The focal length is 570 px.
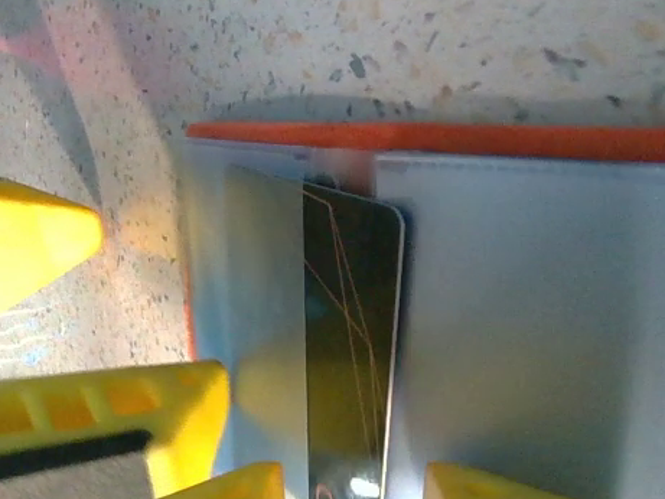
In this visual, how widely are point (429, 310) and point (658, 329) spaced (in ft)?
0.118

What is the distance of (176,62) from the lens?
0.156 m

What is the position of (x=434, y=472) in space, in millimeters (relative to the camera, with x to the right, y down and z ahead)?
(15, 33, 82)

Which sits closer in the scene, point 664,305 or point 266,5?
point 664,305

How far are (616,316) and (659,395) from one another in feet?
0.037

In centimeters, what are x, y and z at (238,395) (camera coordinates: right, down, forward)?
(-2.6, 4.0, 15.3)

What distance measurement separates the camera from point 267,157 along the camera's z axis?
0.127 meters

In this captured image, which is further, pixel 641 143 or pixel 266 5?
pixel 266 5

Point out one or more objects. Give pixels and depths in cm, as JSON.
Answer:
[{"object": "open card holder", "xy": [574, 362], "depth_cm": 7.8}, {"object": "credit card", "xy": [346, 346], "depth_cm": 11.2}]

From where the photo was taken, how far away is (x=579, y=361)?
77mm

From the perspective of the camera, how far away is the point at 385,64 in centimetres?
10.3

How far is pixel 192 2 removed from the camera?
0.146m

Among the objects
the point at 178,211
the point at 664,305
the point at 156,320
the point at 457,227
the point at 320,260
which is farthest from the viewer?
the point at 156,320

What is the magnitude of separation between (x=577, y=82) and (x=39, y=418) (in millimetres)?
100

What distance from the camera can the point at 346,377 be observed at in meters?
0.113

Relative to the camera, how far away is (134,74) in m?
0.175

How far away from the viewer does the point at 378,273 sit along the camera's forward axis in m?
0.101
